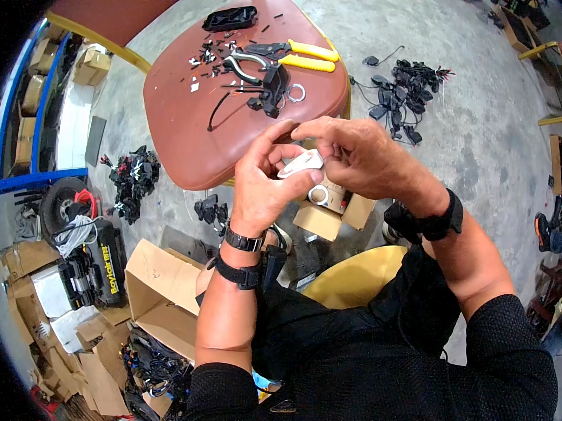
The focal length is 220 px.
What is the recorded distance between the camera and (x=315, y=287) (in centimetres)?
54.5

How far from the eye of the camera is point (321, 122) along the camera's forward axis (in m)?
0.20

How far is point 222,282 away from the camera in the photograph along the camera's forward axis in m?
0.28

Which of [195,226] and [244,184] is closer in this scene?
[244,184]

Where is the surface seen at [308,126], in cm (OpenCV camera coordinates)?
(2.8, -8.9, 21.4)

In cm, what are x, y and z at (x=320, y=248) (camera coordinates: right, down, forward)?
(14.8, 14.2, 79.1)

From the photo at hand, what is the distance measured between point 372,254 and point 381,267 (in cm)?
4.9

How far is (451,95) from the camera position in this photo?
22.67 inches

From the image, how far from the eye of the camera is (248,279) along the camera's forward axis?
278 millimetres

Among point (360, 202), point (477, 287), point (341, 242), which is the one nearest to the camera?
point (477, 287)

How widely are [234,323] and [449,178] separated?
2.798ft

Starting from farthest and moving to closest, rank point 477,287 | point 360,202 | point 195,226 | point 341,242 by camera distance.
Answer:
point 195,226
point 341,242
point 360,202
point 477,287

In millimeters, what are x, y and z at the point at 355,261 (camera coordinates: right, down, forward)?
(194, 135, 535)

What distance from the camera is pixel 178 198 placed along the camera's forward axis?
0.91m

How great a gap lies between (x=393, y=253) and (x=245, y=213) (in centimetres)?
42.8

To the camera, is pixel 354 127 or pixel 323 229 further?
pixel 323 229

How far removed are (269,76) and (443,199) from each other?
27.7 cm

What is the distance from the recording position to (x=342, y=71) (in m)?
0.28

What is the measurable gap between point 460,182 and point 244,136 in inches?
32.08

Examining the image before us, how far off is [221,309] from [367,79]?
839mm

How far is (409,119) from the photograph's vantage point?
0.64 m

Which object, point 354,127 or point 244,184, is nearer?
point 354,127

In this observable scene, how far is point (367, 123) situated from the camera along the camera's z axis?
0.649 feet
